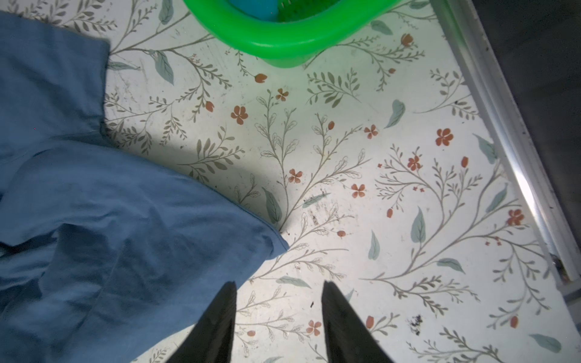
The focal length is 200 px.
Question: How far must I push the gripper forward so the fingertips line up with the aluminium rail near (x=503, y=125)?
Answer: 12.8 centimeters in the pointing direction.

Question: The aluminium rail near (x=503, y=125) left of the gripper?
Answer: no

